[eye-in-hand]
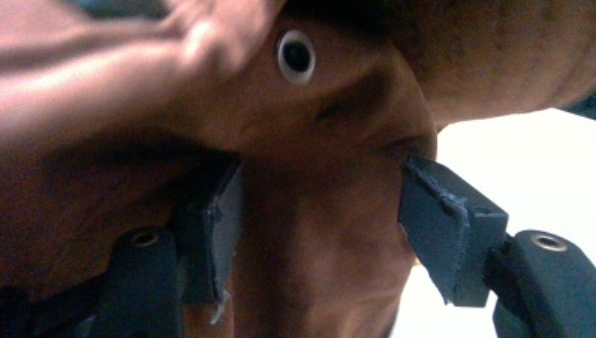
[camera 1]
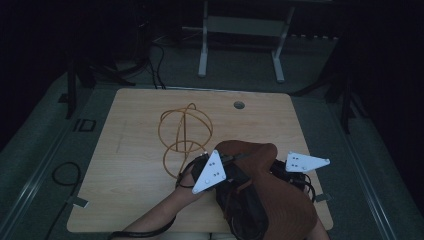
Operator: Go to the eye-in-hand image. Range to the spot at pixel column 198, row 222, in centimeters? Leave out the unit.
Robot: 6.9
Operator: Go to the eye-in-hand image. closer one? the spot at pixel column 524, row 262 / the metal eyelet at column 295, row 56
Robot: spot at pixel column 524, row 262
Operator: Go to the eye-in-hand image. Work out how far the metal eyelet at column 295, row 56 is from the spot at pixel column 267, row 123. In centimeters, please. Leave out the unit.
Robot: 2.3
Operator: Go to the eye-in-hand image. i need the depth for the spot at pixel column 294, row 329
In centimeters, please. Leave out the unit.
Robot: 12.7
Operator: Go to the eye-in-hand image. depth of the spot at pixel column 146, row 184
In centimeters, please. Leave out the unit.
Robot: 8.5
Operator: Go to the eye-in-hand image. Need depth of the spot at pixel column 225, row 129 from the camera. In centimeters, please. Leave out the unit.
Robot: 10.2
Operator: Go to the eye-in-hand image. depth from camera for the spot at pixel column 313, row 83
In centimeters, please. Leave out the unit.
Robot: 9.2
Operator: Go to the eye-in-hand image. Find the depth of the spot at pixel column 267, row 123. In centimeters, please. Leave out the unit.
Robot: 10.5
